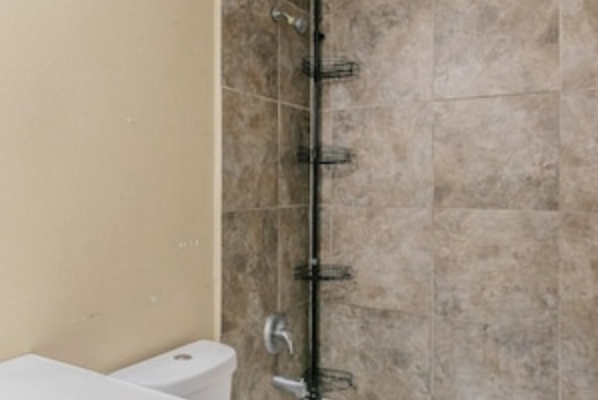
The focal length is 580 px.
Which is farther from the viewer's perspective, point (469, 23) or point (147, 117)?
point (469, 23)

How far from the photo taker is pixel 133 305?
160 centimetres

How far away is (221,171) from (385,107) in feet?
2.85

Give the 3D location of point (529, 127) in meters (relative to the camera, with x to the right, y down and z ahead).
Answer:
(0.83, -0.27, 2.28)

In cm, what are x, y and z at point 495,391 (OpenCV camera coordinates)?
(72, 72, 235)

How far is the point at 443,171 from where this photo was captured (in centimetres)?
240

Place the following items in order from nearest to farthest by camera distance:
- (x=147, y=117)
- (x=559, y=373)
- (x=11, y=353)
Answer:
1. (x=11, y=353)
2. (x=147, y=117)
3. (x=559, y=373)

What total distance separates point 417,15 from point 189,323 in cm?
154

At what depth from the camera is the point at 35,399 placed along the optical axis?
1.05 meters

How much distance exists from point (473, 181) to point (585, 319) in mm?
609

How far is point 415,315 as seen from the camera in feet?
8.06

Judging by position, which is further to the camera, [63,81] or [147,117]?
[147,117]

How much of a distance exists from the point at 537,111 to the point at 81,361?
180cm

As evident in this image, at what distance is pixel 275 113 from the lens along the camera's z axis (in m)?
2.28

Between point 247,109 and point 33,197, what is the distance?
3.21ft

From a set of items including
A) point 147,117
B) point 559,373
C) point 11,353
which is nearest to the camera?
point 11,353

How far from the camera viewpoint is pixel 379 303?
8.24 feet

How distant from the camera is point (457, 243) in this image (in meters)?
2.38

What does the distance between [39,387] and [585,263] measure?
1.88m

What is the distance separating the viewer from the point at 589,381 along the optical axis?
2.23 m

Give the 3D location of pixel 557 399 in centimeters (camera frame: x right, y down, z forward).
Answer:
(91, 72, 227)

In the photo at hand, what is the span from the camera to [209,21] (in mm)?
1917
